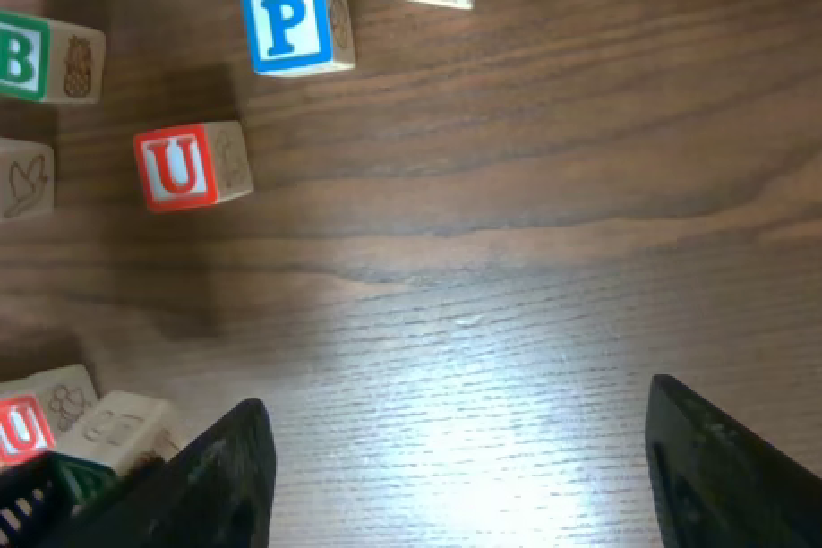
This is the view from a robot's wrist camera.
### If every pixel's x were replaced by width minus x, which side would the pineapple drawing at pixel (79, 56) land on, right or left?
right

### Which thirds line would the pineapple drawing have to cross the centre of the frame to reach: right or left?
right

